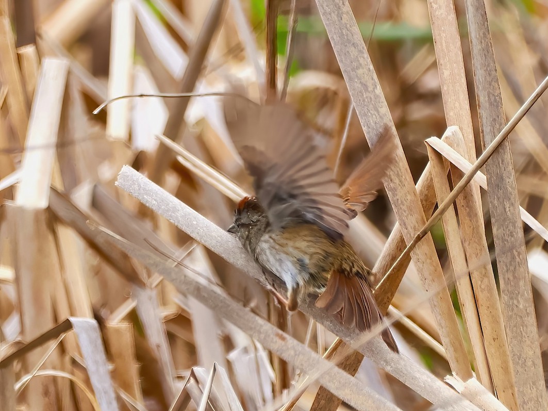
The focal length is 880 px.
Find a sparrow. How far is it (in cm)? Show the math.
Position in the image: (305, 211)
Opposite edges: (244, 98), (396, 352)
Apparent size = √((396 - 244)² + (352 - 98)²) = 296 px
Physical size ≈ 16.5 cm
Depth = focal length × physical size / apparent size = 880 × 16.5 / 296 = 49.1 cm
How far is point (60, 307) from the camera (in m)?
0.56
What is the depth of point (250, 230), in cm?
55.3
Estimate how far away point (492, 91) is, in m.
0.45
